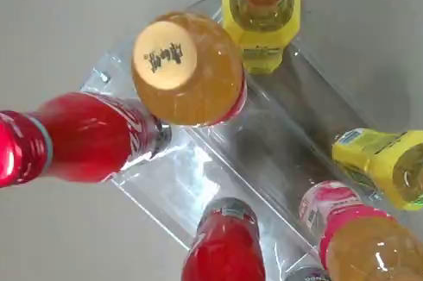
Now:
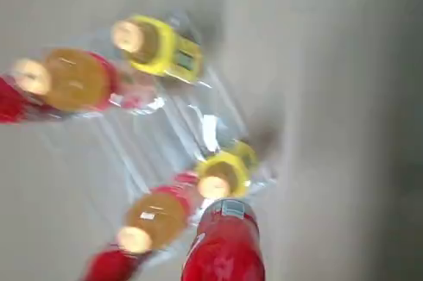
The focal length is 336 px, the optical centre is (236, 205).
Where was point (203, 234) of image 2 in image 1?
moved
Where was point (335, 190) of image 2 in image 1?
out of view
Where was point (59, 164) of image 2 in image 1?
[113, 234]
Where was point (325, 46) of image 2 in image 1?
out of view
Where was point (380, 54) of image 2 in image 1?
out of view
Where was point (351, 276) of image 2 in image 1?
out of view
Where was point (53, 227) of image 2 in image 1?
out of view
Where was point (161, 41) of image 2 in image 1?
out of view
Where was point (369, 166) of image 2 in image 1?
out of view
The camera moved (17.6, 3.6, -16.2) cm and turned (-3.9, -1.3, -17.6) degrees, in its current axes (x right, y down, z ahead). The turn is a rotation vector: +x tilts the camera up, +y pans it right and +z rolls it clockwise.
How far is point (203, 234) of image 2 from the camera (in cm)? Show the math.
Match in image 1: it moved, so can't triangulate
Estimated depth ≈ 21.8 cm
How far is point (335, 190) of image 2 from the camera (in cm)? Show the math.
Match in image 1: out of view, so can't triangulate
Estimated depth ≈ 58.7 cm
